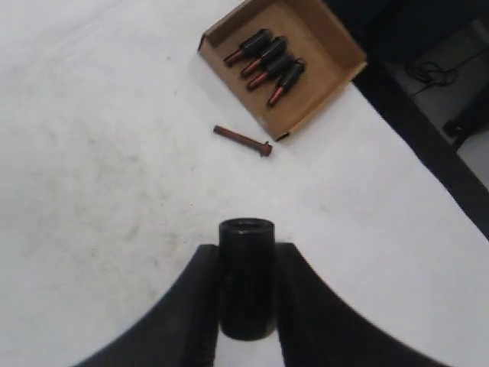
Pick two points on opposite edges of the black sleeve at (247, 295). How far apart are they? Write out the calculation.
Physical size ≈ 3.5 cm
Edge pixels: (247, 218), (247, 340)
Apparent size = 340 - 218 = 122 px
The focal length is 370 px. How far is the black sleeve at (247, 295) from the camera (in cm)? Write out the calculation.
Depth = focal length * physical size / apparent size = 370 * 3.5 / 122 = 10.6 cm
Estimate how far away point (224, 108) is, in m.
0.464
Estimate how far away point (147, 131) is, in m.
0.431
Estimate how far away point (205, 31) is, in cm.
43.3
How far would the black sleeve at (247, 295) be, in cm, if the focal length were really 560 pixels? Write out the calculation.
Depth = focal length * physical size / apparent size = 560 * 3.5 / 122 = 16.1 cm
